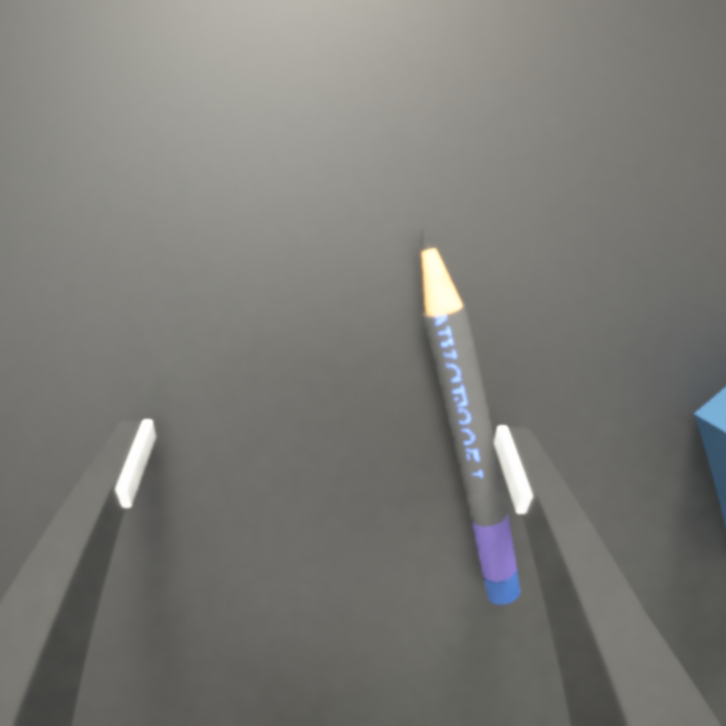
- forward reach from fingertips to the spot at (x=688, y=68) (centimeters): 3.8
- range to the pen from gripper tips (centimeters): 2.9
- the spot at (x=688, y=68) horizontal side vs hand: right
